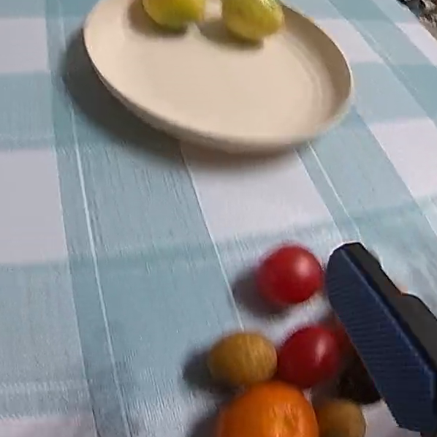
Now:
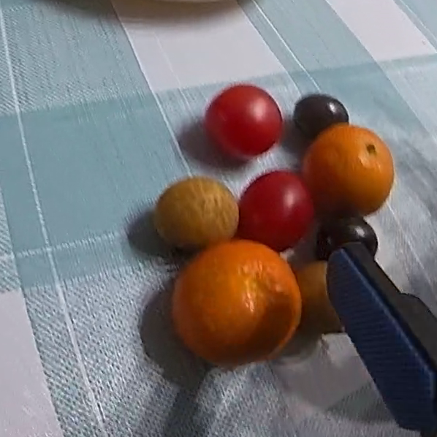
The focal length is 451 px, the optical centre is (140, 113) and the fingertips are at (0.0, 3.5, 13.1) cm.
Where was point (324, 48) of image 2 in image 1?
[369, 190]
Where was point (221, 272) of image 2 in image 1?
[258, 410]
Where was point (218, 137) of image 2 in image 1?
[266, 293]
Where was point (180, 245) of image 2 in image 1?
[227, 385]
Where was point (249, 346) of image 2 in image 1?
out of view
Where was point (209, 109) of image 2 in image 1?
[261, 266]
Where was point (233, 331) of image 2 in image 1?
out of view
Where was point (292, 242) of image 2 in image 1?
[319, 381]
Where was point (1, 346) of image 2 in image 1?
out of view
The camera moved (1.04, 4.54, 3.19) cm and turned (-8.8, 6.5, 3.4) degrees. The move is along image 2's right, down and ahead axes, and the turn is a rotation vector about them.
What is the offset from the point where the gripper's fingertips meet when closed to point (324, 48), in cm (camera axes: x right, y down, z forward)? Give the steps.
In image 1: (369, 190)
Lens distortion: too large to triangulate
Depth by eye ≈ 29.0 cm
Right of the camera ≈ 12.7 cm
Down from the camera ≈ -4.4 cm
Offset = (right, down, depth) - fingertips = (12.7, -4.4, 29.0) - (0.0, 3.5, 13.1) = (12.7, -7.9, 15.9) cm
Would closing now pinch that exact spot? no
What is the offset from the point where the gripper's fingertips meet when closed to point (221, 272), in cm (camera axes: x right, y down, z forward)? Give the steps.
In image 1: (258, 410)
Lens distortion: too large to triangulate
Depth by eye ≈ 14.4 cm
Right of the camera ≈ 2.8 cm
Down from the camera ≈ 5.4 cm
Offset = (right, down, depth) - fingertips = (2.8, 5.4, 14.4) - (0.0, 3.5, 13.1) = (2.8, 1.9, 1.3) cm
Would closing now pinch that exact spot? no
